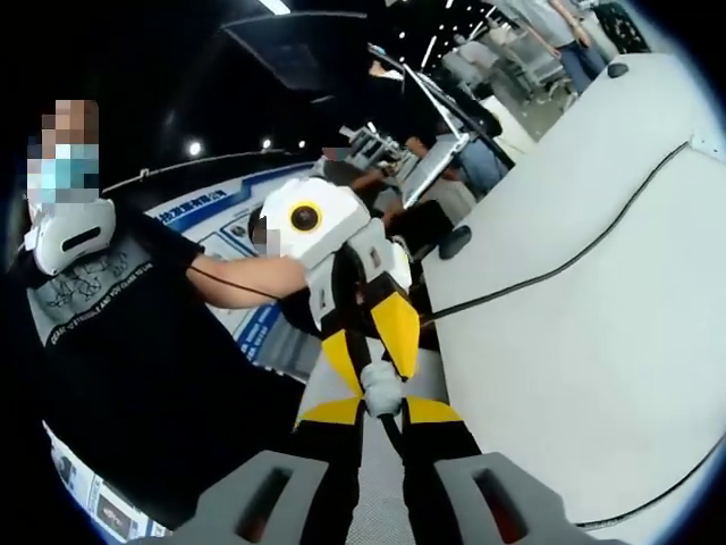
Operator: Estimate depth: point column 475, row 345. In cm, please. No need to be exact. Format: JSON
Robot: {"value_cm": 32}
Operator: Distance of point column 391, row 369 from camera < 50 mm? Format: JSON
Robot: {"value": false}
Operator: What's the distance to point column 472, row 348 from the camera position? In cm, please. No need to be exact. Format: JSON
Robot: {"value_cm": 32}
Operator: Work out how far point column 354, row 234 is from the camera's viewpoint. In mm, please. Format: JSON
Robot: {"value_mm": 202}
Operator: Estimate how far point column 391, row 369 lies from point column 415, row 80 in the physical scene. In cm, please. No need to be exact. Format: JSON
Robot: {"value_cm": 61}
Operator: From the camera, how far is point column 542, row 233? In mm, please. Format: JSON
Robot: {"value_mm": 316}
